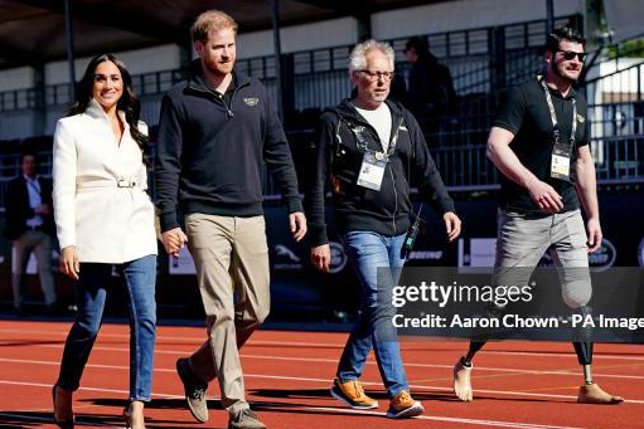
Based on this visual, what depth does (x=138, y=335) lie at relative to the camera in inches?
302

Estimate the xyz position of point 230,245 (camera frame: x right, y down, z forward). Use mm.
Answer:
(-472, 161, 7972)

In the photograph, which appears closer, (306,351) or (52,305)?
(306,351)

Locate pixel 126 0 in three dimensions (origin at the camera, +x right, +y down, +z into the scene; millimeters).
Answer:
(-3860, -4233, 30728)

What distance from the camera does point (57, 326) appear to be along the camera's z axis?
20246 mm

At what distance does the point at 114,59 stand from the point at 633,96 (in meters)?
14.8

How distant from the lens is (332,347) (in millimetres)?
14826

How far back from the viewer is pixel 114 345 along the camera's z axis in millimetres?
15844

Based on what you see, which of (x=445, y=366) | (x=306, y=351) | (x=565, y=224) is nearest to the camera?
(x=565, y=224)

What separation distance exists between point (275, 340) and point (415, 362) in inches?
150

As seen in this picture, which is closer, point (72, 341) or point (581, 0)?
point (72, 341)

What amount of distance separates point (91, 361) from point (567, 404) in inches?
212

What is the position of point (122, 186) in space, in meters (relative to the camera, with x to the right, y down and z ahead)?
(-1.00, -0.14, 7.80)

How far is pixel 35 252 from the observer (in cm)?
2210

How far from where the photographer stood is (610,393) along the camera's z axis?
9.86 metres

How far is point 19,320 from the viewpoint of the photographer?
22160mm

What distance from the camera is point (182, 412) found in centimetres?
894

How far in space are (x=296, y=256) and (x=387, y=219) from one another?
10791mm

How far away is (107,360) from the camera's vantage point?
13495mm

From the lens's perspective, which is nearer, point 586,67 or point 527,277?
point 527,277

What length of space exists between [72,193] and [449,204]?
233 centimetres

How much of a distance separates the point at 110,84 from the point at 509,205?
105 inches

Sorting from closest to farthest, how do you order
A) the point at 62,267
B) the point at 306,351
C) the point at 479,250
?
the point at 62,267 < the point at 306,351 < the point at 479,250
